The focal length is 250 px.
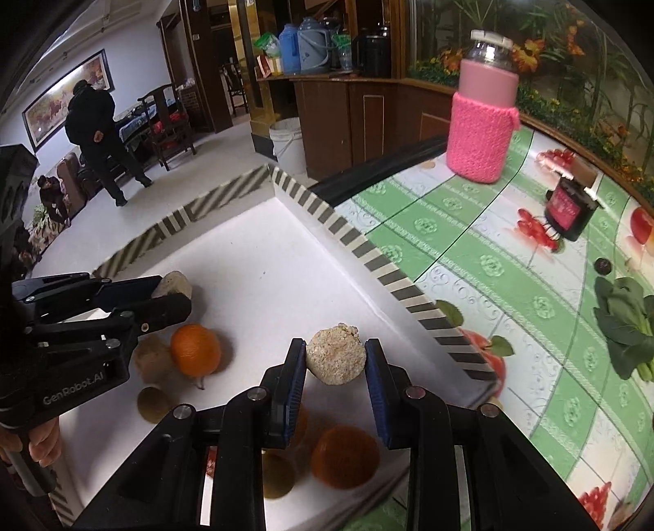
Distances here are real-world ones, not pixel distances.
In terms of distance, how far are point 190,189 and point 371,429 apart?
224.4 cm

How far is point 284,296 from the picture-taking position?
6.35 inches

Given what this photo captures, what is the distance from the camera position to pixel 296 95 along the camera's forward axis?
1170 mm

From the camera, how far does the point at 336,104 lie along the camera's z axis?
1053mm

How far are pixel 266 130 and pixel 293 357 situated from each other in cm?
206.6

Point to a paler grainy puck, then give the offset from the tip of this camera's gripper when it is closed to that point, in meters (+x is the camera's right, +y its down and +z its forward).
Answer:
(336, 356), offset (0.000, -0.002, -0.018)

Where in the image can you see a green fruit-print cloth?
(470,245)

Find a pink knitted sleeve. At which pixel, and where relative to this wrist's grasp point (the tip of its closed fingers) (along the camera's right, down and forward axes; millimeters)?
[482, 123], offset (155, -202, 61)

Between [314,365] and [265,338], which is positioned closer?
[314,365]

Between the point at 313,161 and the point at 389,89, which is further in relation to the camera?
the point at 313,161

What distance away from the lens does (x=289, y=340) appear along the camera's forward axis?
0.474 ft

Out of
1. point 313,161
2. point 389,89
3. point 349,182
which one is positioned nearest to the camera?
point 349,182

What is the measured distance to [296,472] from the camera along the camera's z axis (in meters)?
0.10

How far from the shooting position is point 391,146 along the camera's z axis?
1200 millimetres

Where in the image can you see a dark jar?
(570,210)

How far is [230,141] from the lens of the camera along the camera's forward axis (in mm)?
2397

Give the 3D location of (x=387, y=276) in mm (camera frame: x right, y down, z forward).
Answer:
(29, -3, 136)

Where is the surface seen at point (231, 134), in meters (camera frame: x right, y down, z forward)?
(-1.267, -1.821, 2.553)

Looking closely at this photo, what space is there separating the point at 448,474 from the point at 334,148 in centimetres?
149.3

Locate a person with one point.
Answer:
(98, 135)

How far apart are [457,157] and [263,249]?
24.2 centimetres

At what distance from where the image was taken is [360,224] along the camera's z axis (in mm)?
211
